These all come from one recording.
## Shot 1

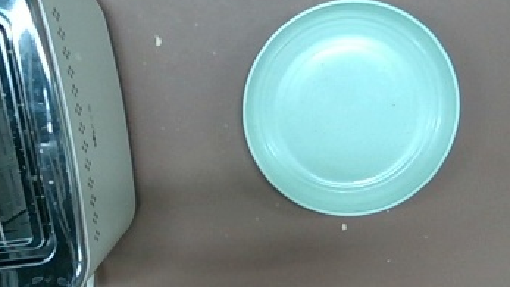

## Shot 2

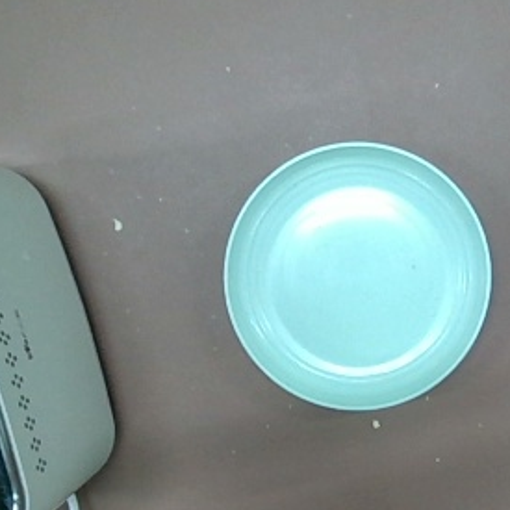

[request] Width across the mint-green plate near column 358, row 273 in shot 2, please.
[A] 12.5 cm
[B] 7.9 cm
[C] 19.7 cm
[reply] C
